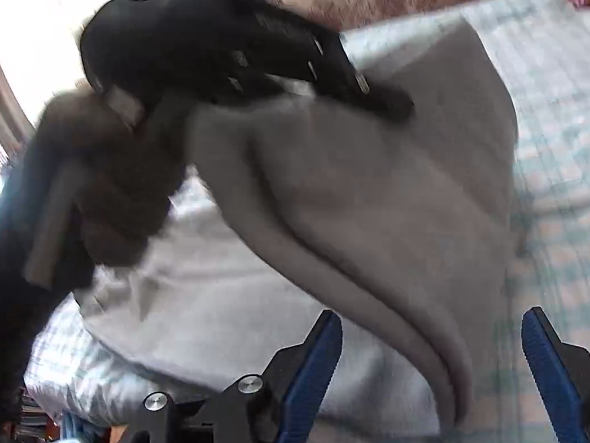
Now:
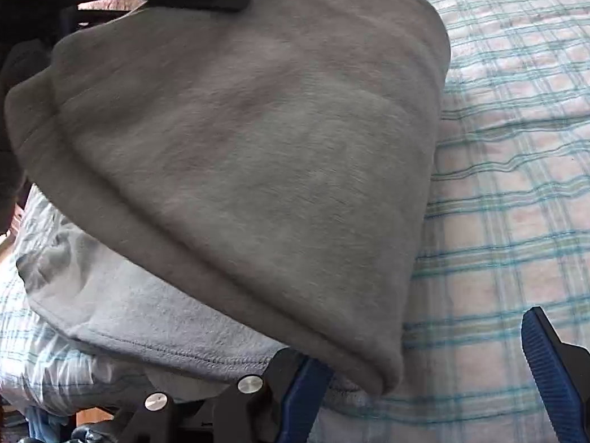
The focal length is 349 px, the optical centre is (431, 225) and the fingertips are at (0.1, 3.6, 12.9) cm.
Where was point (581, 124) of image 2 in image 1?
[584, 212]
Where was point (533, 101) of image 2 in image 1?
[545, 191]
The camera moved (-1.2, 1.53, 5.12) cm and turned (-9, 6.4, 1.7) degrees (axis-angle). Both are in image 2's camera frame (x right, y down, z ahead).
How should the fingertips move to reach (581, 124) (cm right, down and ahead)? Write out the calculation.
Match in image 1: (584, 212)
Lens distortion: too large to triangulate
Depth by eye: about 22.3 cm
Right of the camera: about 10.6 cm
Down from the camera: about -7.1 cm
From the fingertips = (right, down, depth) - fingertips = (10.6, -7.1, 22.3) - (0.1, 3.6, 12.9) = (10.5, -10.7, 9.4) cm
Between the fingers? no
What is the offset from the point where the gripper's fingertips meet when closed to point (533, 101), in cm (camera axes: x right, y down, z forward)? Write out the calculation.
Match in image 1: (545, 191)
Lens distortion: too large to triangulate
Depth by eye: about 24.6 cm
Right of the camera: about 7.7 cm
Down from the camera: about -9.4 cm
From the fingertips = (right, down, depth) - fingertips = (7.7, -9.4, 24.6) - (0.1, 3.6, 12.9) = (7.6, -13.0, 11.7) cm
Between the fingers? no
